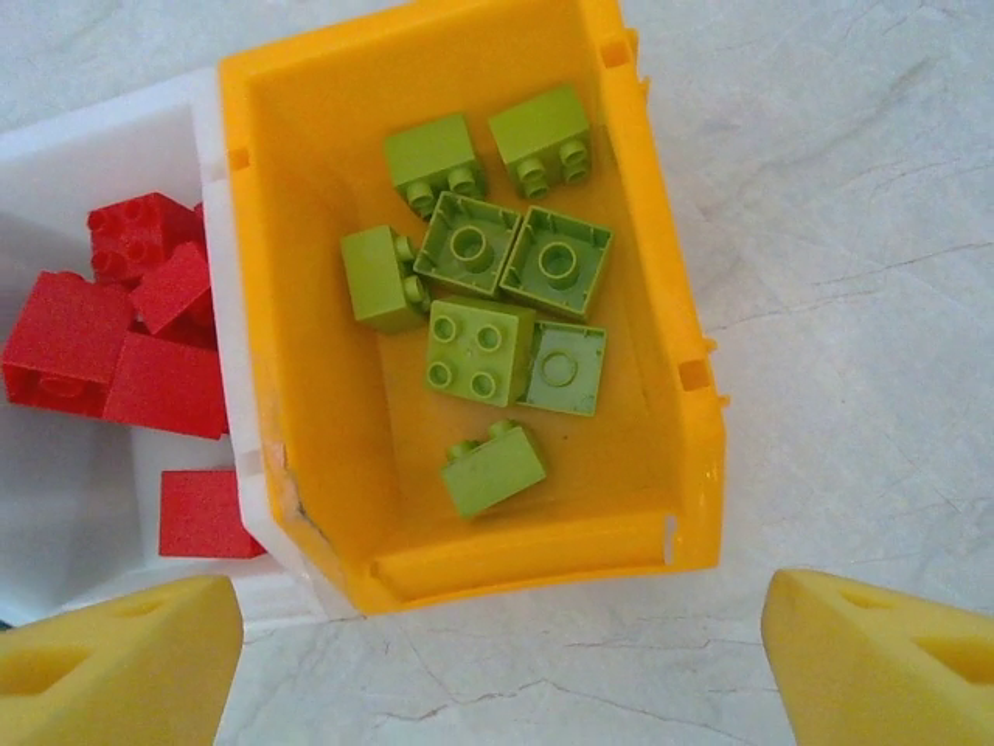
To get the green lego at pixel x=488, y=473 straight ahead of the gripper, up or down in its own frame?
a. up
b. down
b
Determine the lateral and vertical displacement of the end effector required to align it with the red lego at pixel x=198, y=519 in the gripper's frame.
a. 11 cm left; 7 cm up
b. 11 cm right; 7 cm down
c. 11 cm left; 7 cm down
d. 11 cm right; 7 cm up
c
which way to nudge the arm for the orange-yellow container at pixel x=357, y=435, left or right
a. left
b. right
a
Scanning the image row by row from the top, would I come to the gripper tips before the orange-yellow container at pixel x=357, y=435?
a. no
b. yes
a
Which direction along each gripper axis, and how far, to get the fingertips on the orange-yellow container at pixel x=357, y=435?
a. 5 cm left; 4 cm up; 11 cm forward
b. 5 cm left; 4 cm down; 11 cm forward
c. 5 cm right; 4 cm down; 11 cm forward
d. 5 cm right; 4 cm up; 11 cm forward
b
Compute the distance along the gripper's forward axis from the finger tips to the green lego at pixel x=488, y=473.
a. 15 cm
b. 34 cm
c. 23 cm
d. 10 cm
d
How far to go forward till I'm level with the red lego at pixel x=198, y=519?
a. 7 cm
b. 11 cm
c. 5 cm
b
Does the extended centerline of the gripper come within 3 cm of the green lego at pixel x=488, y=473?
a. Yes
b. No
b
